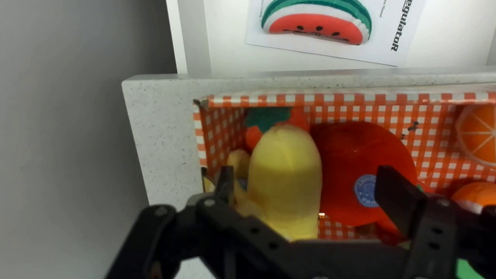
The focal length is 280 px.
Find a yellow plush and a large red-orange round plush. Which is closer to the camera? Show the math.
Yellow plush: at (281, 197), depth ≈ 17.9 cm
Large red-orange round plush: at (359, 146), depth ≈ 20.4 cm
Comparison: 17.9 < 20.4
Closer: yellow plush
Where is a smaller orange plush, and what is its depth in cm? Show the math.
Pixel: (267, 116)
Opposite edges: (246, 131), (303, 111)
Size in pixels = sqrt((303 - 246)^2 + (131 - 111)^2) = 60 px
Actual size ≈ 4.9 cm
Distance = focal length * actual size / size in pixels = 280 * 4.9 / 60 = 22.9 cm
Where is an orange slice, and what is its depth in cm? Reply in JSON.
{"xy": [476, 121], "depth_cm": 21.1}
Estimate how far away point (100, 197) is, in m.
0.366
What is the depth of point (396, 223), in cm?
13.7
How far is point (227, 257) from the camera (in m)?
0.099
